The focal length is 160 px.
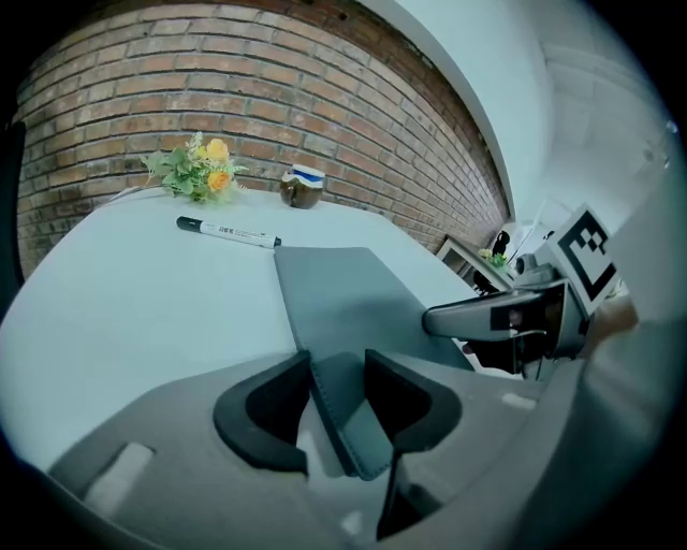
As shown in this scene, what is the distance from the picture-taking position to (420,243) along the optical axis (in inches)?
41.74

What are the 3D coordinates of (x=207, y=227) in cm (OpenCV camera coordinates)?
(-16.5, -5.7, 16.7)

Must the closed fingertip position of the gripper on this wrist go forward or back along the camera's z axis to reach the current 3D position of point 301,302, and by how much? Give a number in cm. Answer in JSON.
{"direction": "forward", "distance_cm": 2.1}

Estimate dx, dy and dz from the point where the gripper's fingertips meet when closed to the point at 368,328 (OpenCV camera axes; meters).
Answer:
(0.017, -0.006, 0.021)

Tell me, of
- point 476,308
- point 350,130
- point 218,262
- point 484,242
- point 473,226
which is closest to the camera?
point 476,308

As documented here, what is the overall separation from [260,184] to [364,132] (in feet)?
1.322

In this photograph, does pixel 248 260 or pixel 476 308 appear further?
pixel 248 260

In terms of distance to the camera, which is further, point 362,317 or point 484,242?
point 484,242

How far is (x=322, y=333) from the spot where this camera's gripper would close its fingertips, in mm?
23

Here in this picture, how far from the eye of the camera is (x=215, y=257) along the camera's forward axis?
15.1 cm

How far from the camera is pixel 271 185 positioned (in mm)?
472

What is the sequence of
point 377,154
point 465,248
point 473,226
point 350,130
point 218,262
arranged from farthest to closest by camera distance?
1. point 473,226
2. point 465,248
3. point 377,154
4. point 350,130
5. point 218,262

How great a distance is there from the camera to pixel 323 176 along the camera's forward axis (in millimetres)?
331

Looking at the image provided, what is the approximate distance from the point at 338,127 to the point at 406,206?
1.698 feet

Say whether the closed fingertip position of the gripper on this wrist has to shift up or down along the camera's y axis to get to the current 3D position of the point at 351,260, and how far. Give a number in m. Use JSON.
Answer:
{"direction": "up", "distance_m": 0.068}

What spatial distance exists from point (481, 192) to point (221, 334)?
5.592 ft

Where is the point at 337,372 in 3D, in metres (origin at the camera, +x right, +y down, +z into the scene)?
(-0.001, 0.071, 0.104)

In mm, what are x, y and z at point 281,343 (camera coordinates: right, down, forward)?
(-43, 53, 113)

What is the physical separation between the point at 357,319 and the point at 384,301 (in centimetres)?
3.7

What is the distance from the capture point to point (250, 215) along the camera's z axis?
250 mm

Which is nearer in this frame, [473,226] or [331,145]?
[331,145]

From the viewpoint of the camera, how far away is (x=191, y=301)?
10.3 cm

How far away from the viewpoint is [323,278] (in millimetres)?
154

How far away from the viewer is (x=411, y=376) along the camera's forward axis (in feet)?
0.202

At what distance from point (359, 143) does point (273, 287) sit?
0.600 m

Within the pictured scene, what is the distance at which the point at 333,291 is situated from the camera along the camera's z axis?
0.147m

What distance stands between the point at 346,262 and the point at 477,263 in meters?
1.247
